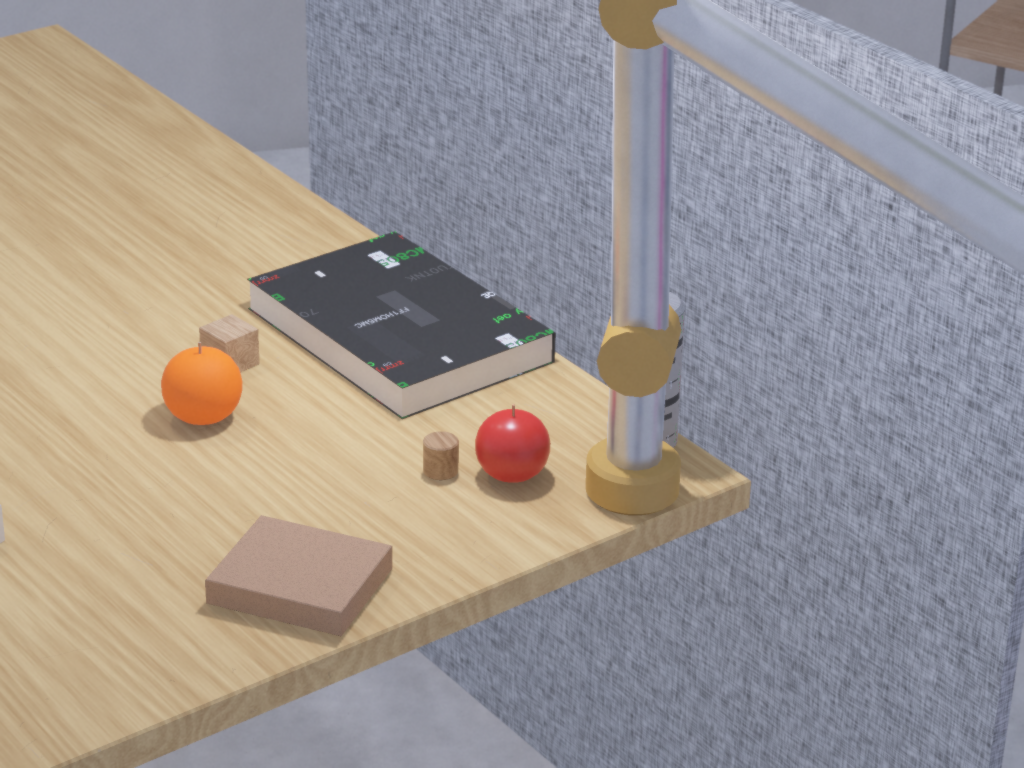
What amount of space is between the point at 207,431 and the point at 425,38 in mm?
913

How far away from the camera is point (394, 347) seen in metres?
2.127

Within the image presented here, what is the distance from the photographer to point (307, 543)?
1.880 meters

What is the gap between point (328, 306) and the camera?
2.189 metres

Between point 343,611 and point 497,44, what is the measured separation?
1.078 meters

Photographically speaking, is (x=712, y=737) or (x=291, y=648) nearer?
(x=291, y=648)

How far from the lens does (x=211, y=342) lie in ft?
7.005

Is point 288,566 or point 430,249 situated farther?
point 430,249

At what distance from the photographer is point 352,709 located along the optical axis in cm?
319.2

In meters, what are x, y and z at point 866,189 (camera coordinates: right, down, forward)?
(0.332, -0.182, 2.310)

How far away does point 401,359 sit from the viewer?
2.109 m

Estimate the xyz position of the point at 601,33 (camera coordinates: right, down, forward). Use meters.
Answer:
(0.093, -0.366, 2.572)

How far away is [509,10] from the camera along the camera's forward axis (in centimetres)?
269.5

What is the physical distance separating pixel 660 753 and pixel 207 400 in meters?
1.044

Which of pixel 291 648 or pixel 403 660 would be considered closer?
pixel 291 648

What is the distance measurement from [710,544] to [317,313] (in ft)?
2.232

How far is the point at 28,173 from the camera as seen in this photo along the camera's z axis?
2.485 metres
